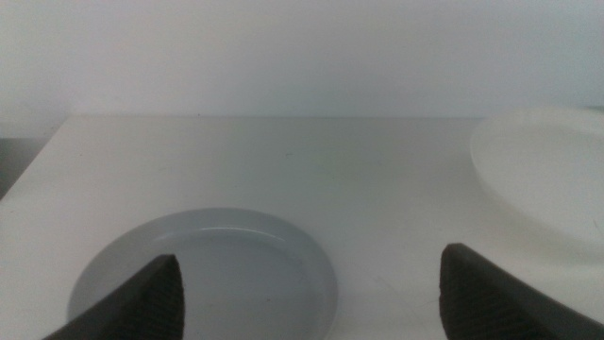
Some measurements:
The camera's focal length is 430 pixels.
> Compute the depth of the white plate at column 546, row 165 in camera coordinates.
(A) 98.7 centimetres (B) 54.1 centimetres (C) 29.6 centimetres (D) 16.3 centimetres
B
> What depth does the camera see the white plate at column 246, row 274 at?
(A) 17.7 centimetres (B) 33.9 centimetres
B
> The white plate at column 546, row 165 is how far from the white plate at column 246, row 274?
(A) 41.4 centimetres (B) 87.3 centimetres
A
